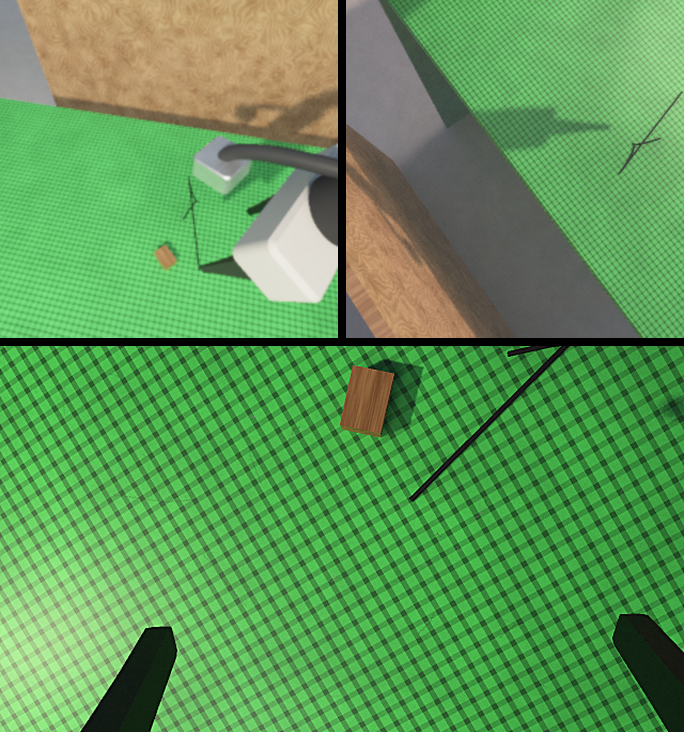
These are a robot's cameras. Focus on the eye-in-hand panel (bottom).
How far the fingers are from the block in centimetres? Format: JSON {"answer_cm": 20.7}
